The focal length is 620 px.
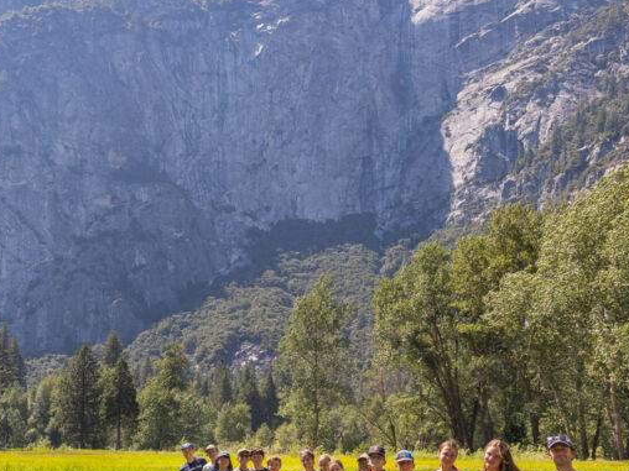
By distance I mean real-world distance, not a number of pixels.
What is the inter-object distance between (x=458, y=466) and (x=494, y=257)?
17219 mm

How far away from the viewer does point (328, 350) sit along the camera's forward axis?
51.5 metres

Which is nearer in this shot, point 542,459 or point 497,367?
point 542,459

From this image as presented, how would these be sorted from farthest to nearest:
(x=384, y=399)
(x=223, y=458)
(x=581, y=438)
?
(x=384, y=399) → (x=581, y=438) → (x=223, y=458)

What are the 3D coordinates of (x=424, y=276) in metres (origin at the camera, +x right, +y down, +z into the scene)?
(6.77, 2.80, 42.93)

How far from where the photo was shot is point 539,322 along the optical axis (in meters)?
34.6

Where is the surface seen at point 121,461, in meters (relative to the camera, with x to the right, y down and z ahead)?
(-11.18, 13.16, 34.05)

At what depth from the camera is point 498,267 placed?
41615mm

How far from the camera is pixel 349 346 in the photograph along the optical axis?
5214cm

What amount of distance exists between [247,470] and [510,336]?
31.1 meters

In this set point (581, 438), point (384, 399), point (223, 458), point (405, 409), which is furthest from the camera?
point (384, 399)

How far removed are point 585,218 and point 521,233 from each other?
855 cm

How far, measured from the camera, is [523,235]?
4380 centimetres

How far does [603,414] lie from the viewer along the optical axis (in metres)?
45.2

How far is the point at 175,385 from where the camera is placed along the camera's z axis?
7543 cm

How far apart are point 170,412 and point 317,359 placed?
28.0 metres

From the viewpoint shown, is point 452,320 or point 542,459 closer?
point 542,459

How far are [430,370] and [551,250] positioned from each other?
13.0 m

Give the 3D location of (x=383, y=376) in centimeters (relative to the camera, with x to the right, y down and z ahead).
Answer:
(742, 1668, 7494)

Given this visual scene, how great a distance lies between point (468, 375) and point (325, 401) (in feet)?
44.7

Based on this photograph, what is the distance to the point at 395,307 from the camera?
142 feet

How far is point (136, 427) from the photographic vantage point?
245 ft

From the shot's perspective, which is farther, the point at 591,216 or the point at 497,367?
the point at 497,367
